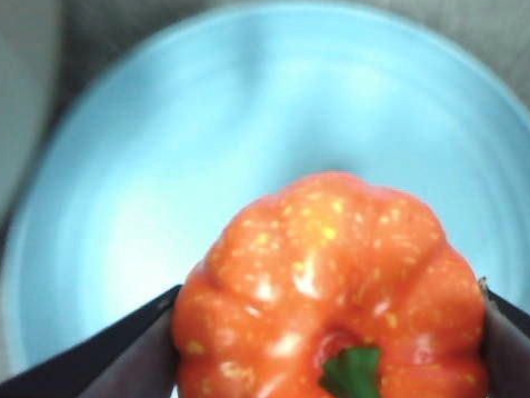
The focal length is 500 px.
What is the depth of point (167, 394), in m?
0.113
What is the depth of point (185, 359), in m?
0.107
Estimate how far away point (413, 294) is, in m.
0.106
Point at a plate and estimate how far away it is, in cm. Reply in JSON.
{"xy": [122, 192], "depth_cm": 19.7}
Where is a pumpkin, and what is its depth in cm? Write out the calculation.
Location: (331, 316)
Opposite edges: (172, 321), (482, 321)
Apparent span = 482 − 172 = 310 px
True span ≈ 6.8 cm
Distance from the camera = focal length × true span / apparent span = 500 × 6.8 / 310 = 11.0 cm
